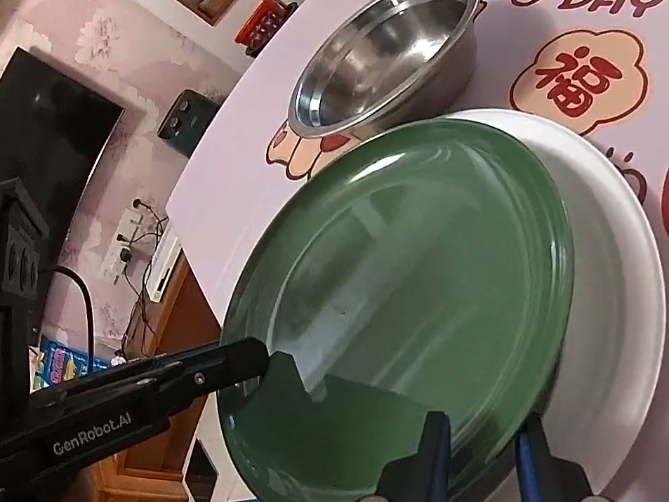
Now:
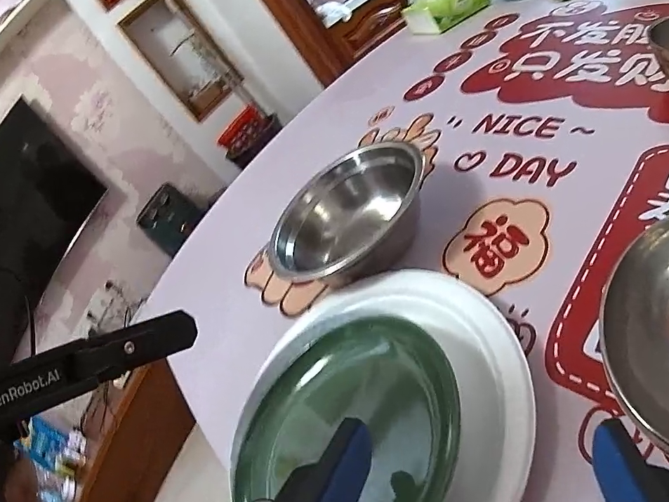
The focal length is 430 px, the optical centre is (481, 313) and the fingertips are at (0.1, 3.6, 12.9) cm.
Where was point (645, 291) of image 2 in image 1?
out of view
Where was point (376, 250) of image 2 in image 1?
[425, 87]
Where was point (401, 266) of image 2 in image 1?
[456, 108]
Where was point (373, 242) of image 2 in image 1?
[421, 77]
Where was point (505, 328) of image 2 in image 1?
[610, 170]
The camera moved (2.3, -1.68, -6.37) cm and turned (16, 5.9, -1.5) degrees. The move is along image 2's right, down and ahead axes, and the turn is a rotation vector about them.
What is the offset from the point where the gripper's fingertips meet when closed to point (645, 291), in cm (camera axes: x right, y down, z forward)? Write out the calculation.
In image 1: out of view, so can't triangulate
Depth by eye: about 17.8 cm
Right of the camera: about 7.2 cm
Down from the camera: about -0.9 cm
Offset = (right, down, depth) - fingertips = (7.2, -0.9, 17.8) - (0.1, 3.6, 12.9) = (7.1, -4.5, 4.9) cm
Would closing now pinch that exact spot? no
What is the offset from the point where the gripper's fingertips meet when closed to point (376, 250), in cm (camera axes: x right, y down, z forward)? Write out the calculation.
In image 1: (425, 87)
Lens distortion: too large to triangulate
Depth by eye: about 29.4 cm
Right of the camera: about -7.4 cm
Down from the camera: about -4.4 cm
Offset = (right, down, depth) - fingertips = (-7.4, -4.4, 29.4) - (0.1, 3.6, 12.9) = (-7.5, -8.0, 16.5) cm
Would closing now pinch that exact spot? no
